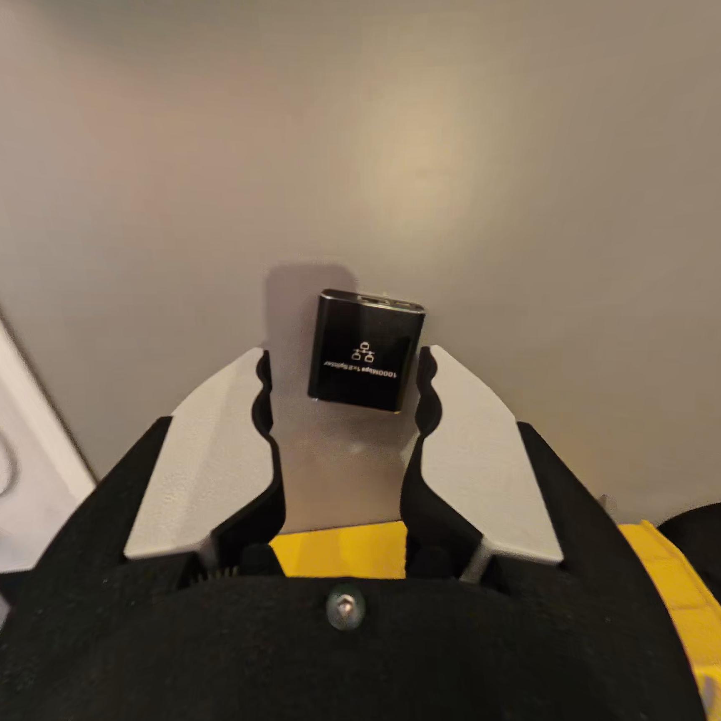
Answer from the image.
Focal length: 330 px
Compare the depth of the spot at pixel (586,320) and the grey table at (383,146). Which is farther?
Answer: The spot at pixel (586,320).
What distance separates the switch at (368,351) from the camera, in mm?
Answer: 171 mm.
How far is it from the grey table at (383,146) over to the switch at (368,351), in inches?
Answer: 3.7 in.
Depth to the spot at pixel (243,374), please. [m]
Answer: 0.106 m.
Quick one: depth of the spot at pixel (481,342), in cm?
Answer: 19.1 cm.
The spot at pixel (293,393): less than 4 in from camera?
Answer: No.
